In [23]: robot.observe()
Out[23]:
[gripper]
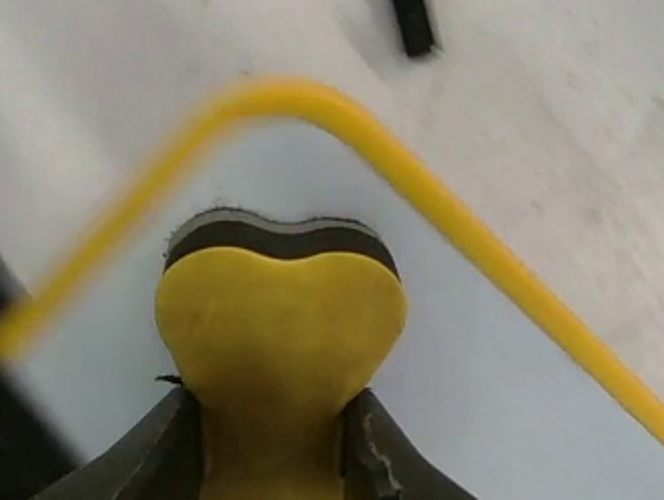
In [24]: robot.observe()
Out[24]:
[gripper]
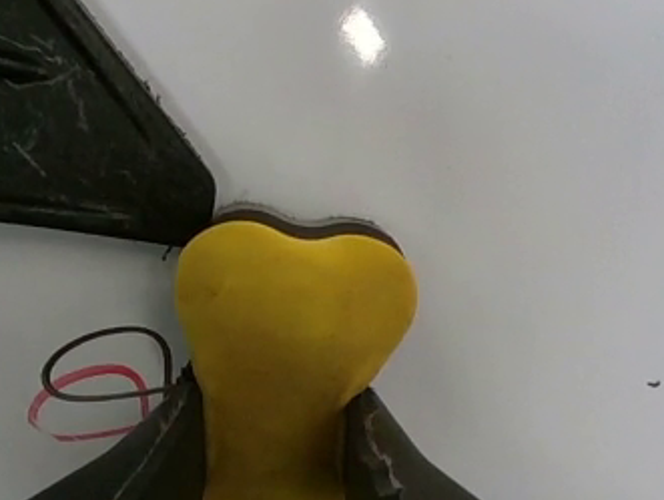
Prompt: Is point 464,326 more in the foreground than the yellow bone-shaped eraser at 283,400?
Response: No.

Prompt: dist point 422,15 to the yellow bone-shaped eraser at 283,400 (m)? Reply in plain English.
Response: I get 0.071 meters.

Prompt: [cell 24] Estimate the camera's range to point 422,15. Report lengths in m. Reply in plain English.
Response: About 0.141 meters from the camera.

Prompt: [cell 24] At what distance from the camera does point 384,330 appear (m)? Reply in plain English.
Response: Close to 0.130 meters.

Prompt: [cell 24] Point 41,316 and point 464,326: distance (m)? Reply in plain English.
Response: Estimated: 0.079 meters.

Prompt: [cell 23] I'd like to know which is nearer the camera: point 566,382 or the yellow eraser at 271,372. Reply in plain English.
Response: The yellow eraser at 271,372 is nearer.

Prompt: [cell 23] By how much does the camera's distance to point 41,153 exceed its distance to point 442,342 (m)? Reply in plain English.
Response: Roughly 0.188 meters.

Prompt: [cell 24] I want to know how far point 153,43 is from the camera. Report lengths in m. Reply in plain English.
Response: That's 0.132 meters.

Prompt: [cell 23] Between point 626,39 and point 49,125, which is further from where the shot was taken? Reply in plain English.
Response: Point 49,125 is farther.

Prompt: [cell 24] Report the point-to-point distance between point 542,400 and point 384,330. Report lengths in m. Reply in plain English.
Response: Close to 0.051 meters.

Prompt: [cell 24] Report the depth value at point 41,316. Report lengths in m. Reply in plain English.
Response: Looks like 0.136 meters.

